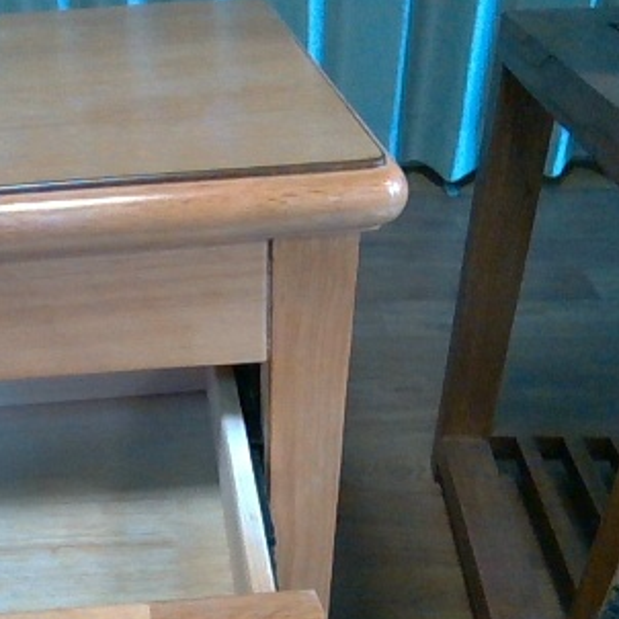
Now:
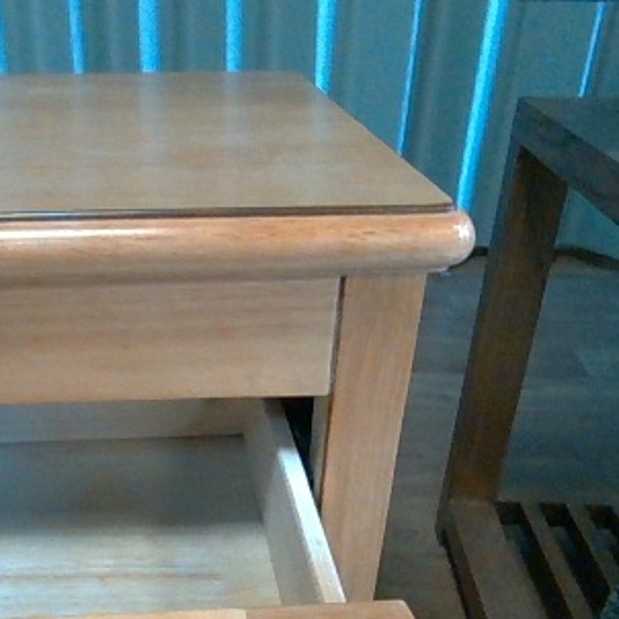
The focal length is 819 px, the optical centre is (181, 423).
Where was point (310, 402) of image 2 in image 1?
[255, 366]
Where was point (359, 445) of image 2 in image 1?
[303, 410]
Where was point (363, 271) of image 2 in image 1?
[290, 234]
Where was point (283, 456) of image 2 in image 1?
[227, 423]
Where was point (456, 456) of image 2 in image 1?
[448, 391]
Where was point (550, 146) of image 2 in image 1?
[529, 67]
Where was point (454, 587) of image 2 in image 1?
[446, 524]
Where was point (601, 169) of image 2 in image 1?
[577, 94]
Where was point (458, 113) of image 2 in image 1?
[463, 20]
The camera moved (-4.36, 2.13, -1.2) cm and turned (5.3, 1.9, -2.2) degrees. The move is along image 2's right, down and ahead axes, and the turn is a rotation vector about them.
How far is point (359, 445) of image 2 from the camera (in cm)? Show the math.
Same point in image 1: (303, 410)
Lens distortion: small
Corrected for the turn = (303, 410) rotated by (-5.3, -1.9, 2.2) degrees = (275, 490)
Shift in x = 275 - 359 = -84 px
Pixels from centre = 275 - 181 = 94 px
Depth = (focal length * move right - pixels from centre * move ahead) / shift = (819 * (-4.36) - 94 * (-1.2)) / (-84) = (-3570.84 - (-112.8)) / (-84) = -3458.04 / (-84) = 41.2 cm
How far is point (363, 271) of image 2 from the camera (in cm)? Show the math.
Same point in image 1: (290, 234)
Lens distortion: small
Corrected for the turn = (290, 234) rotated by (-5.3, -1.9, 2.2) degrees = (266, 317)
Shift in x = 266 - 363 = -97 px
Pixels from centre = 266 - 181 = 85 px
Depth = (focal length * move right - pixels from centre * move ahead) / shift = (819 * (-4.36) - 85 * (-1.2)) / (-97) = (-3570.84 - (-102)) / (-97) = -3468.84 / (-97) = 35.8 cm
